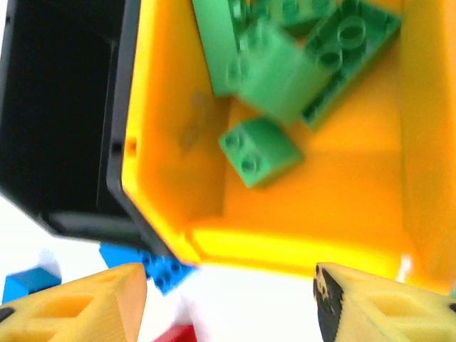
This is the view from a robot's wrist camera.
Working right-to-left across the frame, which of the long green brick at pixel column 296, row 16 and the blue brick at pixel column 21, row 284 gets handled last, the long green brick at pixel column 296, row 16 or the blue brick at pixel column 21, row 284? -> the blue brick
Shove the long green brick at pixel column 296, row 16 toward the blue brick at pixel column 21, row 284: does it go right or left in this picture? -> left
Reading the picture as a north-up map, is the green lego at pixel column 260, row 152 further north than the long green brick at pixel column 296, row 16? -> no
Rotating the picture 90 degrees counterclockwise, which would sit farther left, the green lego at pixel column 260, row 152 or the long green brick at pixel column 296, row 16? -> the long green brick
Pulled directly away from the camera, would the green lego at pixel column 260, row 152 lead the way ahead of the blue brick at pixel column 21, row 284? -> no
